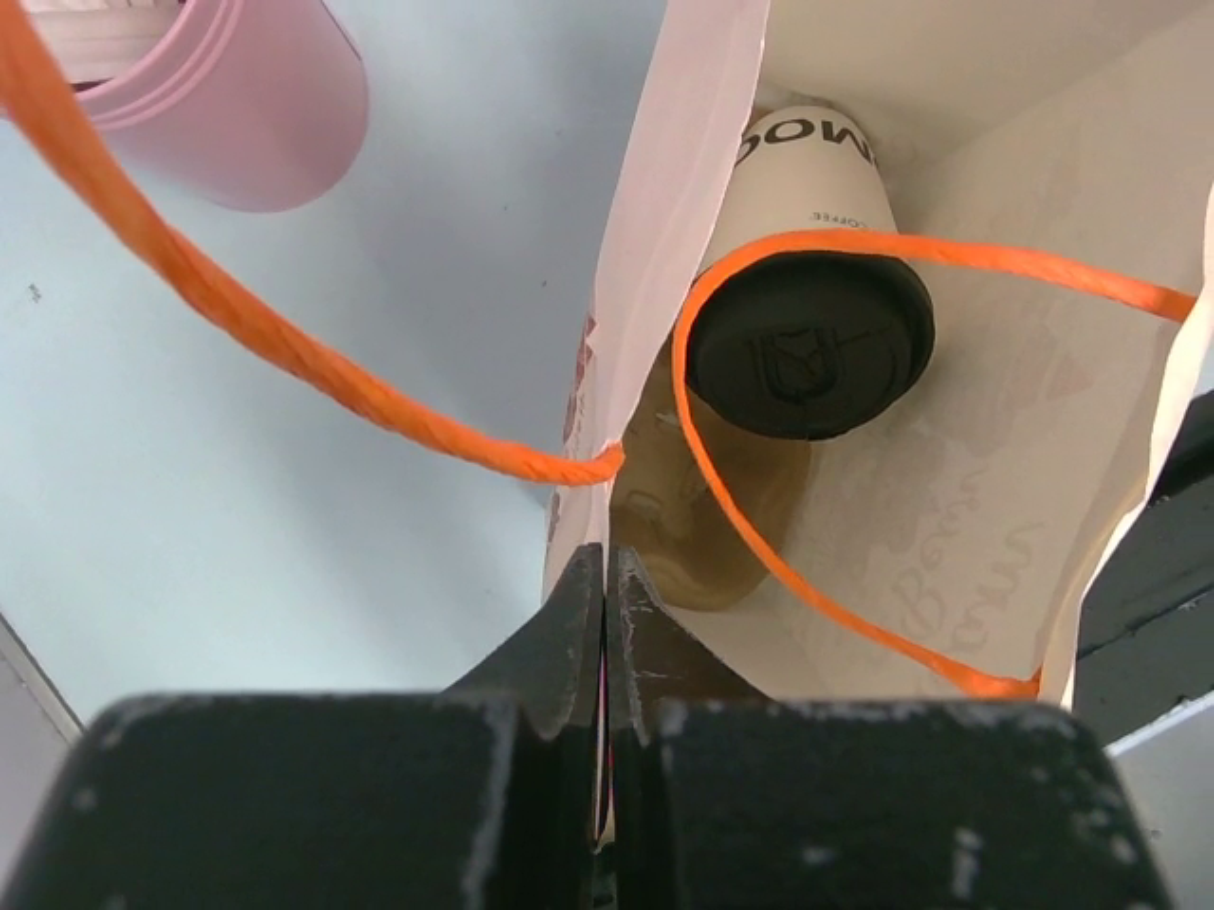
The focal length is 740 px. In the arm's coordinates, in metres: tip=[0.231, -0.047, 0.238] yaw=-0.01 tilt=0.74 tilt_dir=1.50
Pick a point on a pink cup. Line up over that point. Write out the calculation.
Pink cup: pixel (241, 109)
Going straight down, the gripper lands at: (585, 433)
Gap right in the picture ≈ -0.117 m
Gap up in the picture ≈ 0.122 m
Picture right, in the arm's axes = (cos(yaw), sin(yaw)) = (cos(-0.01), sin(-0.01)) = (1.000, -0.010)
Picture up, in the arm's axes = (-sin(yaw), cos(yaw)) = (0.010, 1.000)
Move = gap right * picture right + gap up * picture up = -0.117 * (1.000, -0.010) + 0.122 * (0.010, 1.000) = (-0.116, 0.123) m
Goal = tip + move = (0.231, -0.047) + (-0.116, 0.123) = (0.115, 0.076) m
Distance to move = sqrt((-0.116)^2 + 0.123^2) = 0.169 m
Lined up before the move (within 0.02 m)? 0.169 >= 0.02, so no
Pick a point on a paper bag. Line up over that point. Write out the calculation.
Paper bag: pixel (958, 520)
Going straight down, the gripper lands at: (585, 433)
Gap right in the picture ≈ 0.115 m
Gap up in the picture ≈ -0.013 m
Picture right, in the arm's axes = (cos(yaw), sin(yaw)) = (cos(-0.01), sin(-0.01)) = (1.000, -0.010)
Picture up, in the arm's axes = (-sin(yaw), cos(yaw)) = (0.010, 1.000)
Move = gap right * picture right + gap up * picture up = 0.115 * (1.000, -0.010) + (-0.013) * (0.010, 1.000) = (0.115, -0.014) m
Goal = tip + move = (0.231, -0.047) + (0.115, -0.014) = (0.346, -0.061) m
Distance to move = sqrt(0.115^2 + (-0.014)^2) = 0.116 m
Lined up before the move (within 0.02 m)? 0.116 >= 0.02, so no
